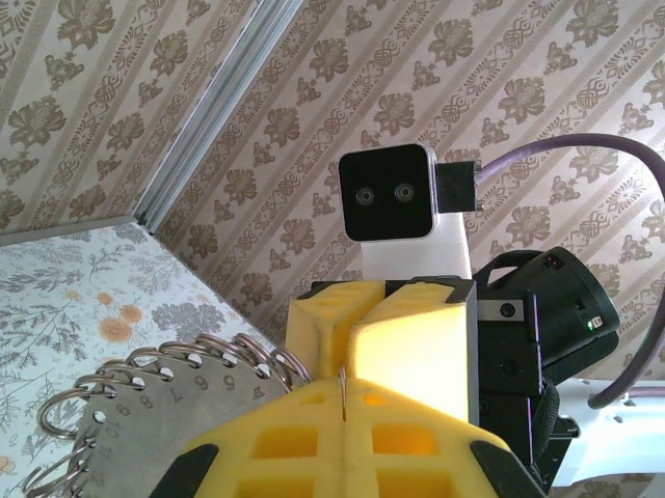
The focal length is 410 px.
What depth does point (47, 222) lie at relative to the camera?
1.955 feet

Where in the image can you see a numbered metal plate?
[134, 399]

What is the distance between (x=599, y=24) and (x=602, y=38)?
0.067 ft

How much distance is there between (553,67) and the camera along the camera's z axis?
1.950ft

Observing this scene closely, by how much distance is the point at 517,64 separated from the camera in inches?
23.79

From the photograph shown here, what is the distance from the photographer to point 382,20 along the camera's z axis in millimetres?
635

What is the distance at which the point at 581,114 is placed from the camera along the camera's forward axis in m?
0.60

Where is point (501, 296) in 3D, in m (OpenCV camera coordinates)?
(0.070, 0.020, 0.172)

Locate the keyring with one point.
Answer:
[344,386]

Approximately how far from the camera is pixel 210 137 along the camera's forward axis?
73.5cm

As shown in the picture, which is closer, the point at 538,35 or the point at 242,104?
the point at 538,35

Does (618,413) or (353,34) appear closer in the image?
(618,413)

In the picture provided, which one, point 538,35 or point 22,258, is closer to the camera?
point 22,258

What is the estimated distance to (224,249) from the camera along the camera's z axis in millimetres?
780

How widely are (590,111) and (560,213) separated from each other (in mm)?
154

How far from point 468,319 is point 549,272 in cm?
14.0

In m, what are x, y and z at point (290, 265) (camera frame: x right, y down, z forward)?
(-0.085, 0.029, 0.754)

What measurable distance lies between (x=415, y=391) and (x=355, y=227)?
99mm

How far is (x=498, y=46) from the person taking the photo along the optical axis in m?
0.60
